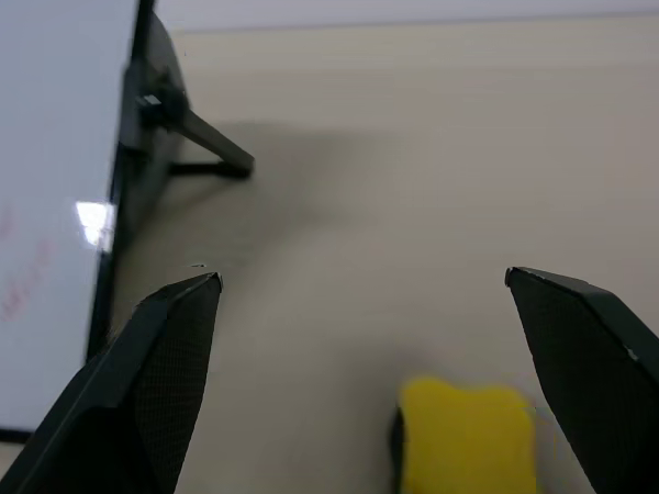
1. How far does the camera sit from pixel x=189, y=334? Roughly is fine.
8 centimeters
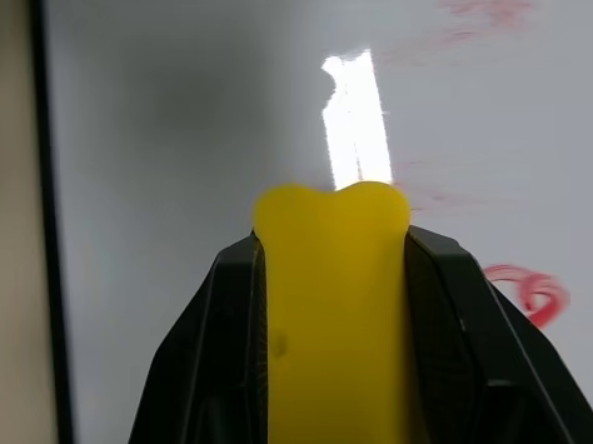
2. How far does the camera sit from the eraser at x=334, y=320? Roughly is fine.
9 centimeters
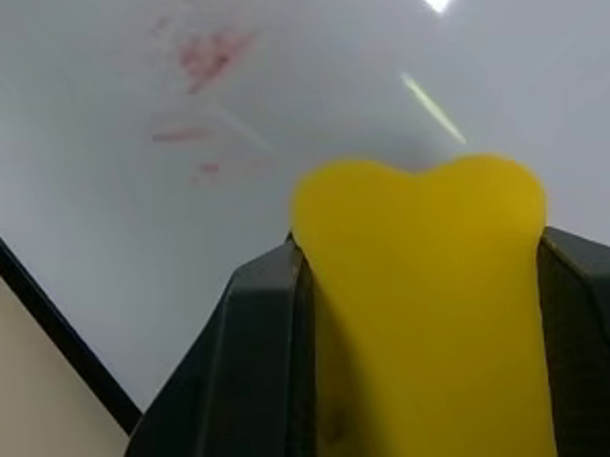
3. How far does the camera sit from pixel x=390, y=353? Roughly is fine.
9 centimeters
